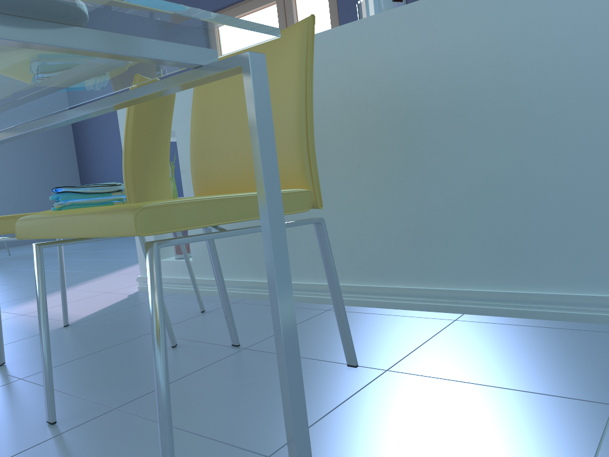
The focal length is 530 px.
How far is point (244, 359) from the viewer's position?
3.93ft

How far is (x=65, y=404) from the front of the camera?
3.43ft

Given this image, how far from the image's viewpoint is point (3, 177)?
579 centimetres

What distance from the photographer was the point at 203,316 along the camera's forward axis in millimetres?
1641

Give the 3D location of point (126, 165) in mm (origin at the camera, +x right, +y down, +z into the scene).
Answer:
(-442, -158, 1312)

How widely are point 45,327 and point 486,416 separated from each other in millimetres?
763

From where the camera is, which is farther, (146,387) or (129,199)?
(129,199)

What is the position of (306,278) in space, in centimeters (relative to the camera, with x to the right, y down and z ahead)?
(1, 16, 167)

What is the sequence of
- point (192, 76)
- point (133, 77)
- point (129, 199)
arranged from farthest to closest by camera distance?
point (129, 199) > point (133, 77) > point (192, 76)

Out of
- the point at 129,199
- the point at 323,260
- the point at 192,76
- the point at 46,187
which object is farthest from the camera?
the point at 46,187

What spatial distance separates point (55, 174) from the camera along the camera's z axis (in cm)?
624

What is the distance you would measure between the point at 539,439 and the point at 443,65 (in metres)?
0.91

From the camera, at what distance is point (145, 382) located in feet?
3.68

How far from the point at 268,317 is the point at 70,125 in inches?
228

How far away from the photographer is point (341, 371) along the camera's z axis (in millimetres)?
1060

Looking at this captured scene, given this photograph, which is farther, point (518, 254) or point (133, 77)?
point (518, 254)

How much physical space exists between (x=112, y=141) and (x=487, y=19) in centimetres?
541

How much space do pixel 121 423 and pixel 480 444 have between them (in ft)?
1.97

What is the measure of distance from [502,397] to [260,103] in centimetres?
61

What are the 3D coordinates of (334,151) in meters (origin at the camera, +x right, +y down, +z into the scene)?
(0.09, -0.22, 1.54)

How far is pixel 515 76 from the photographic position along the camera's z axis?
3.97 ft

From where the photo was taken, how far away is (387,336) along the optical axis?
4.08 ft

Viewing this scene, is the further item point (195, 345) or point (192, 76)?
point (195, 345)
